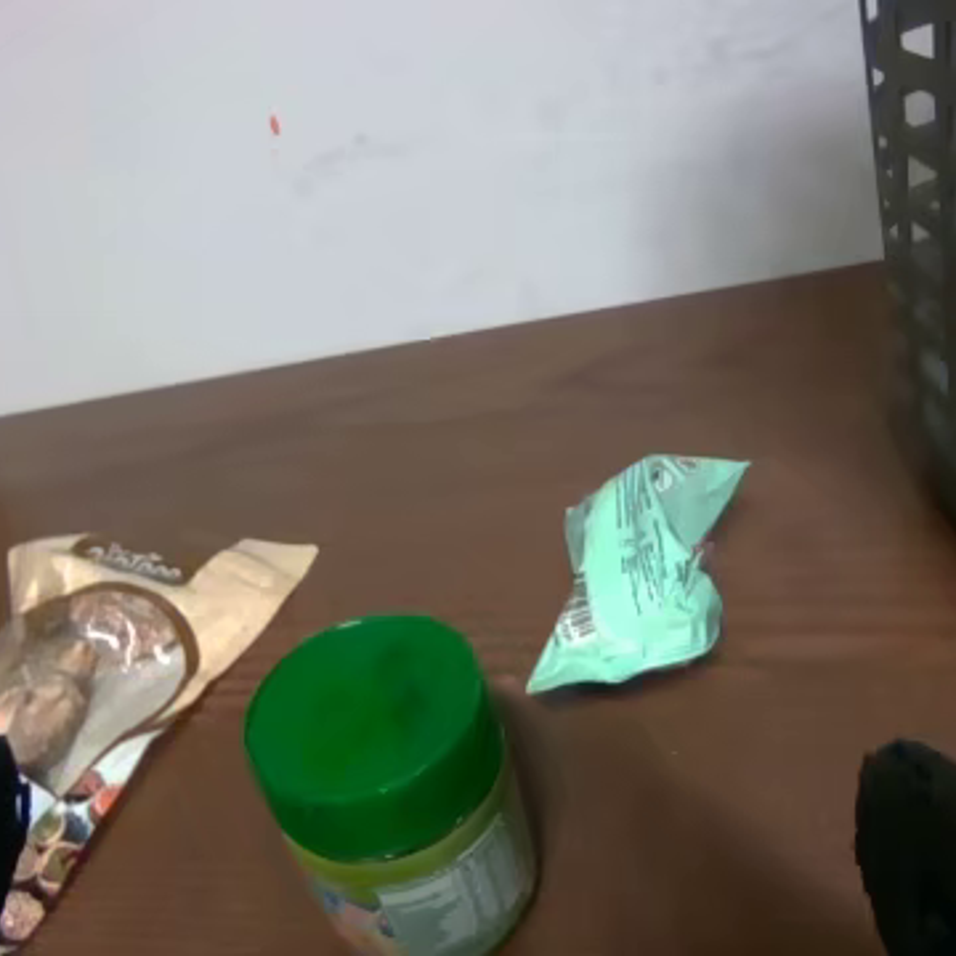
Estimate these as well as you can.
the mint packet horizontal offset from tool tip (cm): right by 6.9
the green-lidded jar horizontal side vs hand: left
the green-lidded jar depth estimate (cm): 21.2
